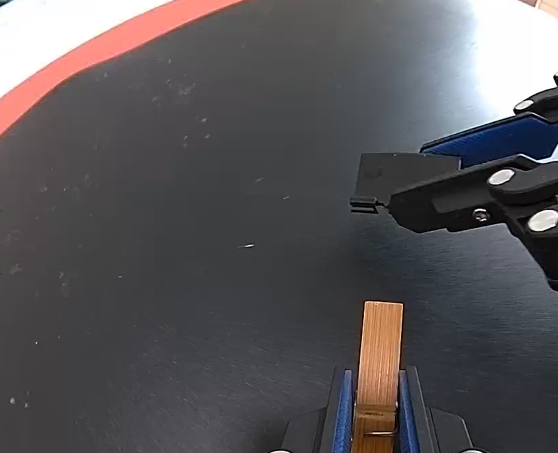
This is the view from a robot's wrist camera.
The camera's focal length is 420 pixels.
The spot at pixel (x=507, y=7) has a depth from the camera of 0.346m.
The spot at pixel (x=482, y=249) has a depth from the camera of 0.168m.
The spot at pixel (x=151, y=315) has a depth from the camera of 0.166m.
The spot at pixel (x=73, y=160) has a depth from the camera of 0.237m.
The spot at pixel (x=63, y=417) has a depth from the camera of 0.142m.
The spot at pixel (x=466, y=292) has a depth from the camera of 0.156m.
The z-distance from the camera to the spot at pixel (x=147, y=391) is 0.146m.
